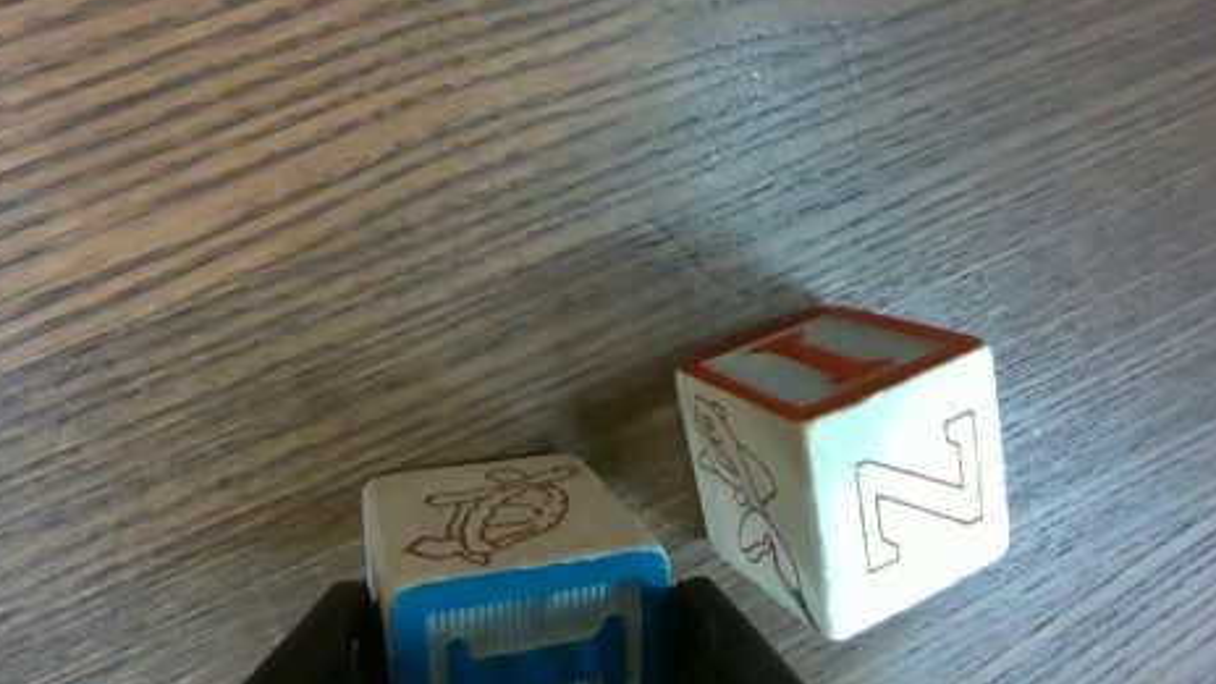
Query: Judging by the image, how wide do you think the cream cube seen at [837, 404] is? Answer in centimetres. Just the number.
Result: 4
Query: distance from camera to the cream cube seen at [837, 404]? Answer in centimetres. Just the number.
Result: 10
